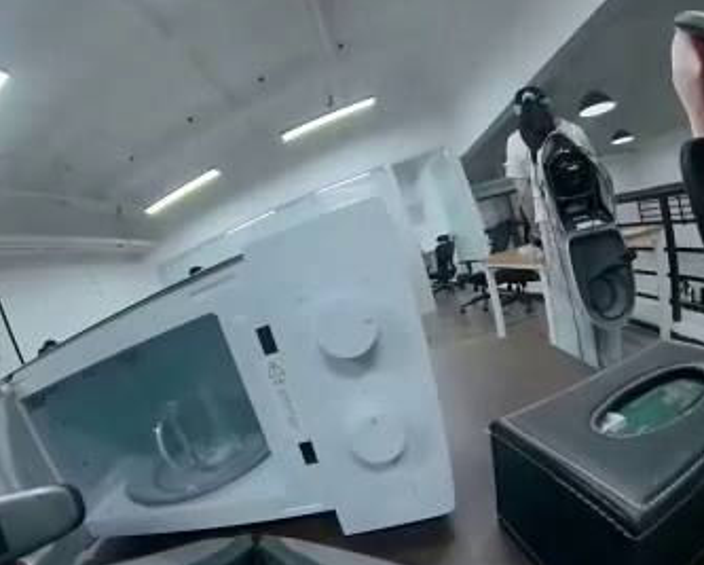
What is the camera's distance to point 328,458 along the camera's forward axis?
0.689ft

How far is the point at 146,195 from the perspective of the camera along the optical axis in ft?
15.927

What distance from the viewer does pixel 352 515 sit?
0.694 ft

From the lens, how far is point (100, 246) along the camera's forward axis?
4.172m

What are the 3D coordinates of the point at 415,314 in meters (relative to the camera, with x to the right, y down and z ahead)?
(0.041, 0.019, 0.212)

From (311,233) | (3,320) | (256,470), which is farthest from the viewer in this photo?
(3,320)

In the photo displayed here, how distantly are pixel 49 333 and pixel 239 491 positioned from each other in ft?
14.893

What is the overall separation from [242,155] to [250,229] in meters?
1.249

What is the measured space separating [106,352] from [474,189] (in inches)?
228.30

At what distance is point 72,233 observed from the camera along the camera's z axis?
3.610 m

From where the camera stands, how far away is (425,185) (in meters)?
5.315

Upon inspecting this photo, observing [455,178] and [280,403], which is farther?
[455,178]

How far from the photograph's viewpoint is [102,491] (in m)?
0.272

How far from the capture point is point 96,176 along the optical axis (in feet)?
12.811

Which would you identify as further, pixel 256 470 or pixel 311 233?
pixel 256 470

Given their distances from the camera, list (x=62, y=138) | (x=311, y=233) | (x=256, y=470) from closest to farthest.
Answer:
1. (x=311, y=233)
2. (x=256, y=470)
3. (x=62, y=138)

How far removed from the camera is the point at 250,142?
514.9 centimetres

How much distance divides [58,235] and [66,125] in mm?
1521

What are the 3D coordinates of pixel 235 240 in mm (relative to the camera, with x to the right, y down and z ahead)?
(-1895, -776, 5261)

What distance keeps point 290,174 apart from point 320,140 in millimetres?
701

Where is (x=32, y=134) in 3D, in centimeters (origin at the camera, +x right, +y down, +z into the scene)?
(-328.8, -199.9, 251.0)

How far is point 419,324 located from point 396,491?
0.416 ft

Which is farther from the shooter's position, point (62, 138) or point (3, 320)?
point (62, 138)
